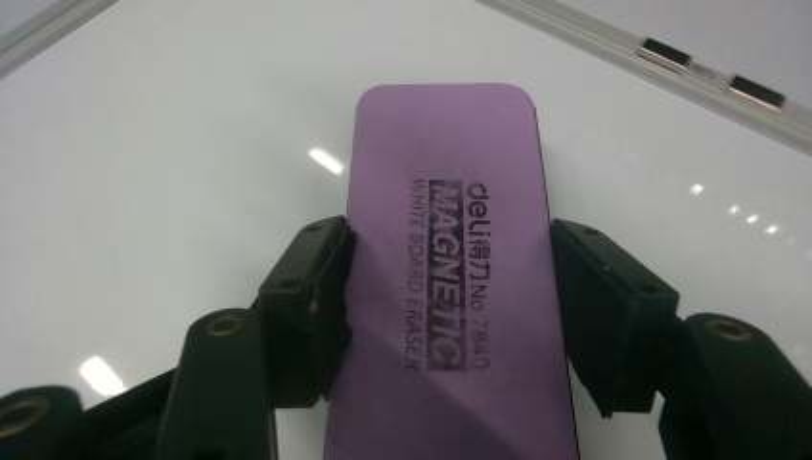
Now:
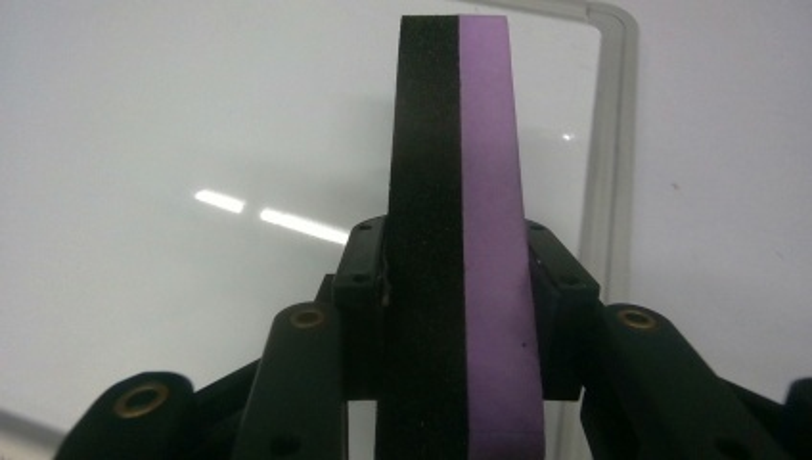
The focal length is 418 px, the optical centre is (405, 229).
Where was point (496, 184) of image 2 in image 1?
moved
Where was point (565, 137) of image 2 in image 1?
out of view
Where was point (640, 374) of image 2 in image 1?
on the gripper
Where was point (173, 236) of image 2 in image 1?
out of view
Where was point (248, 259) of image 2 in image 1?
out of view
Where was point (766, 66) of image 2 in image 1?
out of view
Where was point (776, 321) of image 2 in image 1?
out of view
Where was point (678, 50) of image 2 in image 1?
out of view
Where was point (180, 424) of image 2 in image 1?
on the gripper
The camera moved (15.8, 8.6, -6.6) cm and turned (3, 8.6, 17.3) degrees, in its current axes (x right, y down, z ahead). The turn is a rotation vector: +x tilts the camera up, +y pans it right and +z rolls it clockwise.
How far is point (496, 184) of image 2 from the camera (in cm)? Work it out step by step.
Same point in image 1: it moved, so can't triangulate
Depth: about 9.3 cm
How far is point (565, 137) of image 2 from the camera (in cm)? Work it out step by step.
Same point in image 1: out of view, so can't triangulate
Depth: about 17.8 cm
